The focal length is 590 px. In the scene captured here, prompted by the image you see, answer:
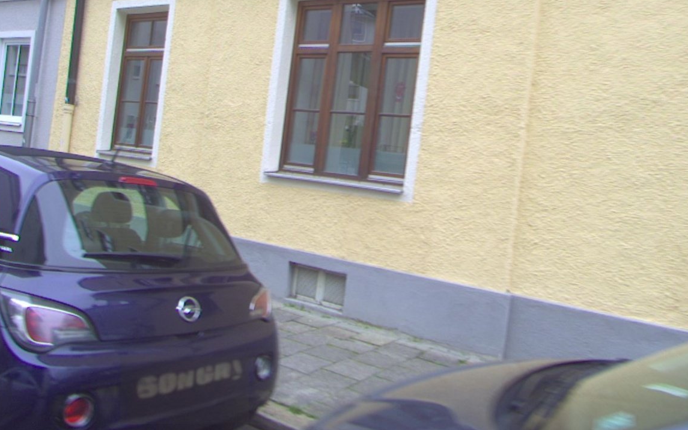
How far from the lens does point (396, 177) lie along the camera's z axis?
19.8 ft

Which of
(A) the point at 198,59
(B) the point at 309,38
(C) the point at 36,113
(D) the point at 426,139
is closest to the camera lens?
(D) the point at 426,139

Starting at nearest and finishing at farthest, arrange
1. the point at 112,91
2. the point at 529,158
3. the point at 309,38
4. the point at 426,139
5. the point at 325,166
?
1. the point at 529,158
2. the point at 426,139
3. the point at 325,166
4. the point at 309,38
5. the point at 112,91

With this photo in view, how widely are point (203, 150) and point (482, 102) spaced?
370cm

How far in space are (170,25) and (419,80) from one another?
12.5ft

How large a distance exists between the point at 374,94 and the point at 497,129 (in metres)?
1.48

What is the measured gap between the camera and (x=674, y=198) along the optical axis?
179 inches

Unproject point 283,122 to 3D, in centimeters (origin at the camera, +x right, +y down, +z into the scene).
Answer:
(-69, -103, 685)

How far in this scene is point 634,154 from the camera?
471 cm

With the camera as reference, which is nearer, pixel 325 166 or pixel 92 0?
pixel 325 166

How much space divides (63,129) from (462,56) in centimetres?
650

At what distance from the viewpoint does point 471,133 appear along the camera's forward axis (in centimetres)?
545

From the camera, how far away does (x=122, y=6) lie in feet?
28.0

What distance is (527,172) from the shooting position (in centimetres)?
519

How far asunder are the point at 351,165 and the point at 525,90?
2082 millimetres

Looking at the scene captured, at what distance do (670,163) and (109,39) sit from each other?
24.7 feet

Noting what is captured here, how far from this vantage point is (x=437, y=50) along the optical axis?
5.63 m

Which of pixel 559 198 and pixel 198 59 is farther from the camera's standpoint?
pixel 198 59

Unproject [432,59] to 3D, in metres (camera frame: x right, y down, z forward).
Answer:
(0.86, -1.44, 5.64)

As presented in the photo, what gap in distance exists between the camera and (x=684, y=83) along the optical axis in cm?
451

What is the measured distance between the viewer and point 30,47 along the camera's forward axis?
960cm

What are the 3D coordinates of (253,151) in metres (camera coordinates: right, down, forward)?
(-1.04, -0.71, 6.95)
